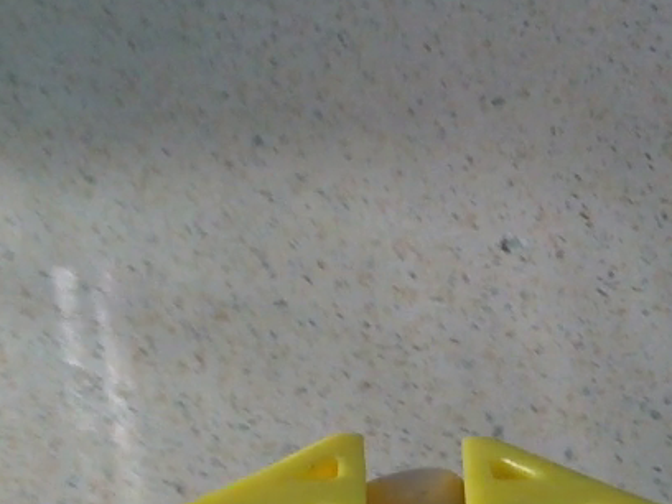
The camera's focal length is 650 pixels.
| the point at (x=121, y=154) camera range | 29.2 cm |
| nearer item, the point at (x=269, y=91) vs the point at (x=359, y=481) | the point at (x=359, y=481) |
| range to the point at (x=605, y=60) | 26.8 cm |
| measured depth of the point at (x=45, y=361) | 27.0 cm |
